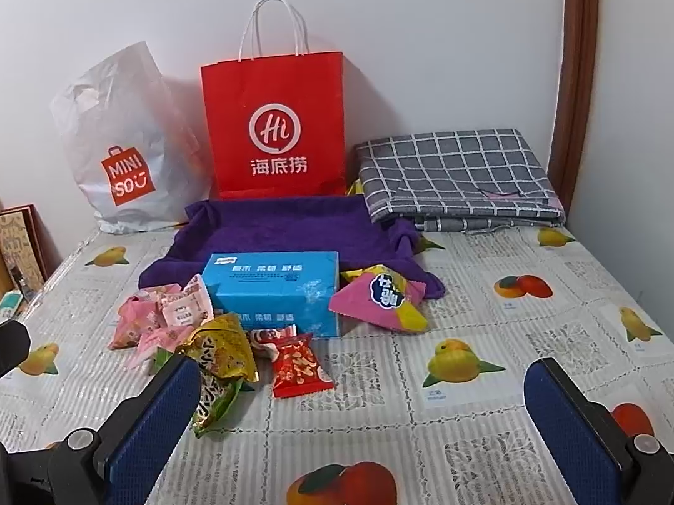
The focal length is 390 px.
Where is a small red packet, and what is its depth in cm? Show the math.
Position in the image: (300, 374)
Endpoints: (294, 336), (304, 394)
Size in pixels = √((304 - 294)² + (394 - 336)²) = 59 px
Physical size ≈ 5.5 cm
Distance = focal length · physical size / size in pixels = 390 · 5.5 / 59 = 36.4 cm
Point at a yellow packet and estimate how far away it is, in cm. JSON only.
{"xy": [221, 346], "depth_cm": 30.8}
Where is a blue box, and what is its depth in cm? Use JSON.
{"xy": [272, 290], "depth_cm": 37.7}
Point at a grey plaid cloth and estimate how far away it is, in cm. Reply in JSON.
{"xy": [446, 180], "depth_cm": 64.2}
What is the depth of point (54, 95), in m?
0.575
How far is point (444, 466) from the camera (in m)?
0.264
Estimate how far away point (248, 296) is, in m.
0.373
